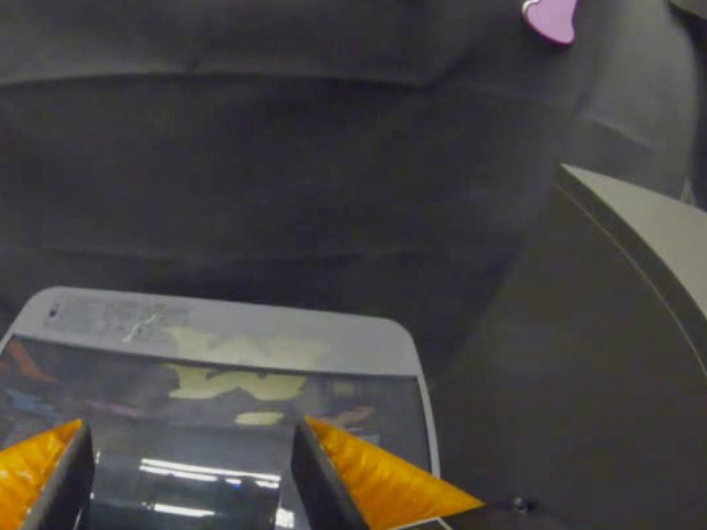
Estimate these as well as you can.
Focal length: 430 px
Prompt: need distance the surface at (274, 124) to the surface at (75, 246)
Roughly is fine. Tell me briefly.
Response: The distance is about 0.38 meters.

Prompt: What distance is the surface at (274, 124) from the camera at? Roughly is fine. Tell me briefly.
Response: Roughly 0.52 meters.

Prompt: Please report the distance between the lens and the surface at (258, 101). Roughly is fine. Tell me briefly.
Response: Approximately 0.49 meters.

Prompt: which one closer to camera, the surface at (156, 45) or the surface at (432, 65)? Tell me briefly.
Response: The surface at (156, 45) sits closer.

